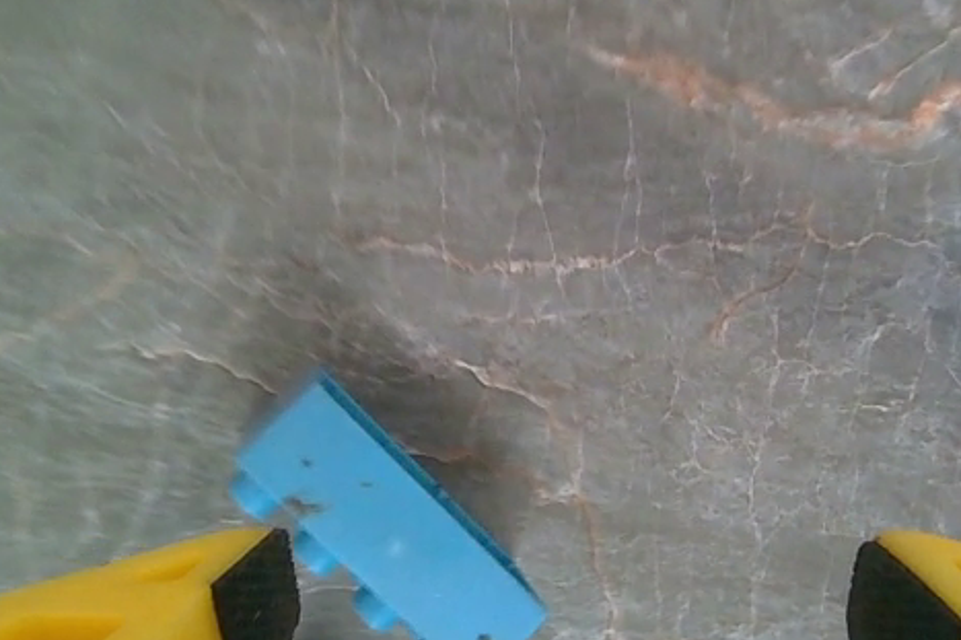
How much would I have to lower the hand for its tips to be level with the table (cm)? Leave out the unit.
9.1
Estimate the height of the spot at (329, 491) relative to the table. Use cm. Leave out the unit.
3.2
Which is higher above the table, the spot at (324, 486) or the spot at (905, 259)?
spot at (324, 486)
